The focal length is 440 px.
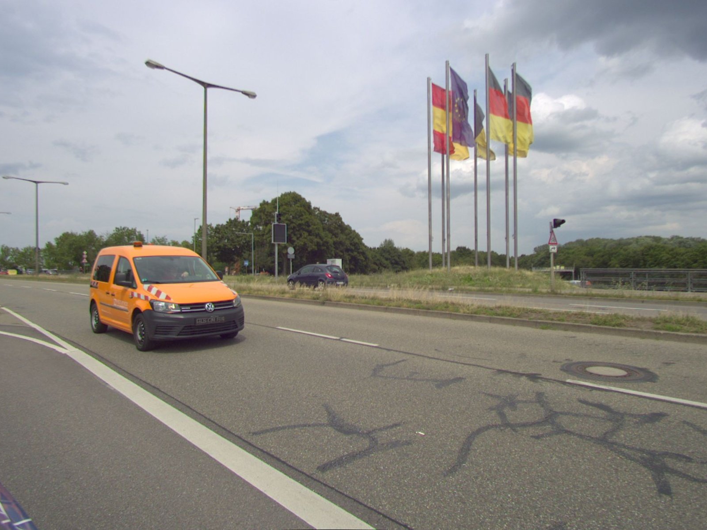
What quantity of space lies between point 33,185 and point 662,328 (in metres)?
54.1

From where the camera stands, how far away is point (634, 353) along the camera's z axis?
6.74 metres

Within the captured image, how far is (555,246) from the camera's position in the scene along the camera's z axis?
70.9 ft

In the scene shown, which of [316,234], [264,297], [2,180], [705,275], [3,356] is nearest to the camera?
[3,356]

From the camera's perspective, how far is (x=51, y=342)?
8.42 m

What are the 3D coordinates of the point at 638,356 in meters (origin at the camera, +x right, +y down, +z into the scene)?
(4.05, 1.26, 6.44)

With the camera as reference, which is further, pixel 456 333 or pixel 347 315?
pixel 347 315

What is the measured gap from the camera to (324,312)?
12.7m

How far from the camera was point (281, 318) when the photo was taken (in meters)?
11.5

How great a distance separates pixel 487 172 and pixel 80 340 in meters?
36.5

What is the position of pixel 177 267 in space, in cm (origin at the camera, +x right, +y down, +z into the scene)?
(-385, 6, 949)

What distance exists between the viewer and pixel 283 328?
9.67 metres

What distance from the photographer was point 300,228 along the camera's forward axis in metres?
59.9

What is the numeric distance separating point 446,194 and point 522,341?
34.0 meters

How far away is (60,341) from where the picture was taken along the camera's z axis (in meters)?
8.47

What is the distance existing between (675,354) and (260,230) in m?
64.0

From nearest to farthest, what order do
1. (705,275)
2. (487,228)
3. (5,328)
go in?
(5,328)
(705,275)
(487,228)

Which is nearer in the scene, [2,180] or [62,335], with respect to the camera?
[62,335]

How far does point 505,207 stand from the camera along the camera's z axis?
4459 cm

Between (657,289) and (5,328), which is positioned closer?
(5,328)

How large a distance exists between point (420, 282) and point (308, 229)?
31.4 m

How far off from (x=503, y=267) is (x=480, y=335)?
38.6 meters

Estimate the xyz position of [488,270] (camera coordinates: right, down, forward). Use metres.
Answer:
(11.78, 0.43, 39.16)
